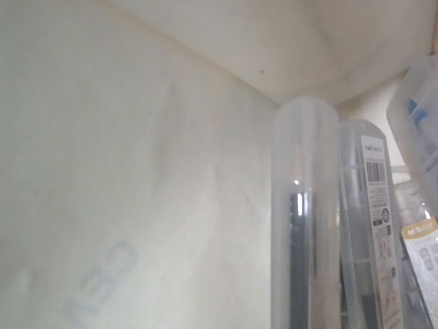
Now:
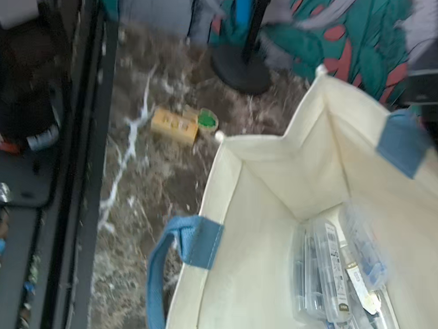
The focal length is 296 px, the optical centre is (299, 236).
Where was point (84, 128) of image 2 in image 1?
out of view
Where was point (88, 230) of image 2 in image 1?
out of view
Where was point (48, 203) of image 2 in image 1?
out of view
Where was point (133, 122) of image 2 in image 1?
out of view
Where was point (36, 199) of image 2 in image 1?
out of view
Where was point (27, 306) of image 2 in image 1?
out of view
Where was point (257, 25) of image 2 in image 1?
out of view
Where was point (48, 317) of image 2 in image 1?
out of view
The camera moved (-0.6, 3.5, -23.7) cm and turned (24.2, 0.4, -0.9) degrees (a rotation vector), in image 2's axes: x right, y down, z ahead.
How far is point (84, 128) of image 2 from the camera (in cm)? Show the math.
Match in image 1: out of view, so can't triangulate
Depth ≈ 38.7 cm
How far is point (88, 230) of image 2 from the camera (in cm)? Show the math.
Match in image 1: out of view, so can't triangulate
Depth ≈ 33.8 cm
